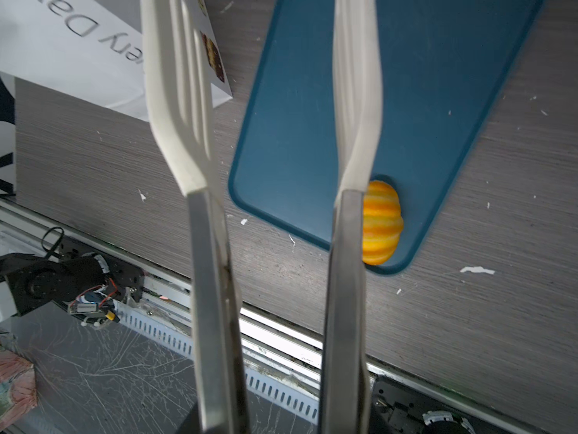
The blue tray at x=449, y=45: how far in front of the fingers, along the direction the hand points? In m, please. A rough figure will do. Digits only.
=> 0.27
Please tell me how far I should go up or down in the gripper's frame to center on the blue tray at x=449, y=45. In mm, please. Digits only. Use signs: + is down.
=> -132
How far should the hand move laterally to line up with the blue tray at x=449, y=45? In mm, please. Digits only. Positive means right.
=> 182
